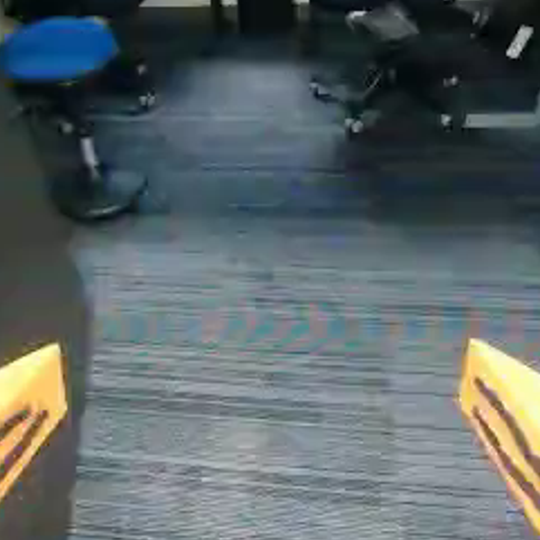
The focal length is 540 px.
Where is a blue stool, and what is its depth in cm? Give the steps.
Position in the image: (50, 57)
Edge pixels: (43, 20), (123, 210)
Span in the image = √((123 - 43)² + (210 - 20)²) = 206 px
True span ≈ 59.2 cm
Distance from the camera = focal length × true span / span in the image = 540 × 59.2 / 206 = 155.2 cm
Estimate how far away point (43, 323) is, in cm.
101.9
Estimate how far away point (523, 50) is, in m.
2.524
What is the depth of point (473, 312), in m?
1.348
